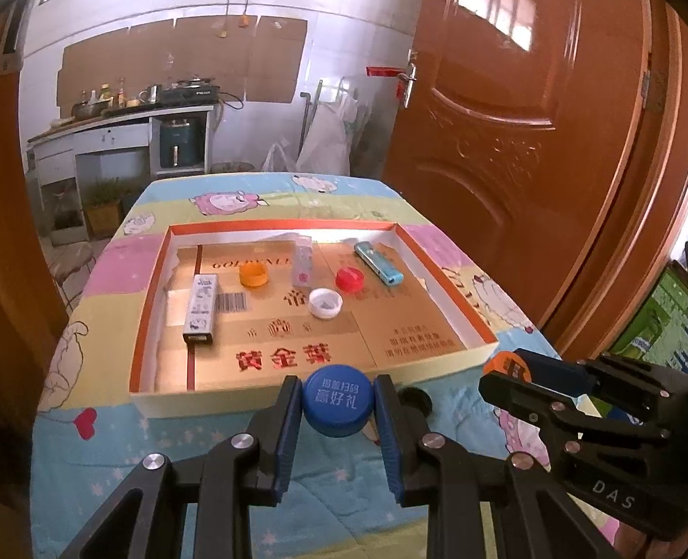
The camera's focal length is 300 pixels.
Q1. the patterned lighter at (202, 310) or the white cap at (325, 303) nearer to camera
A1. The patterned lighter sits closer.

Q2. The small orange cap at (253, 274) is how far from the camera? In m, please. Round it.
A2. Looks like 0.28 m.

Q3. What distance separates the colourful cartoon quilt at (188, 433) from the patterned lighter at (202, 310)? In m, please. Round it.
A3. approx 0.11 m

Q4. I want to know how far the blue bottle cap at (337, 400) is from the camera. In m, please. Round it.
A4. That's 0.11 m.

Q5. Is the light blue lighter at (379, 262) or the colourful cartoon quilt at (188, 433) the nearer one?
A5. The colourful cartoon quilt, it seems.

